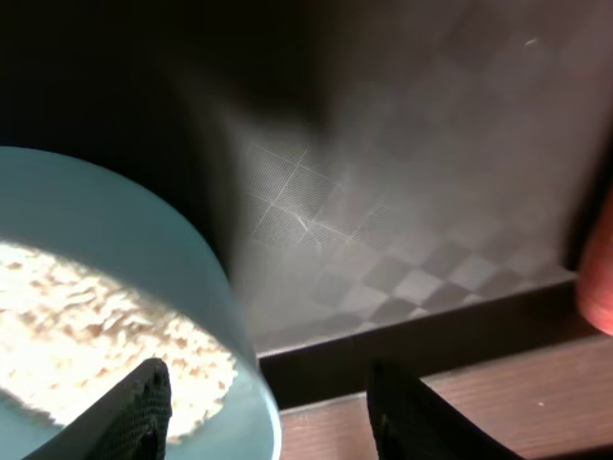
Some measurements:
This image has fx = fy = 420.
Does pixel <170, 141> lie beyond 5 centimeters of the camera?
Yes
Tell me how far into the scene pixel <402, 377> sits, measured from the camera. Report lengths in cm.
That's 8.2 centimeters.
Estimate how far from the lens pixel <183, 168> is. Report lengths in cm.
About 10.0 centimeters.
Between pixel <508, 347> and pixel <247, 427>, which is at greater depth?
Pixel <508, 347>, I'd say.
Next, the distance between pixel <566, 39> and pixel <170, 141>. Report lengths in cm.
Somewhere around 9.1 centimeters.
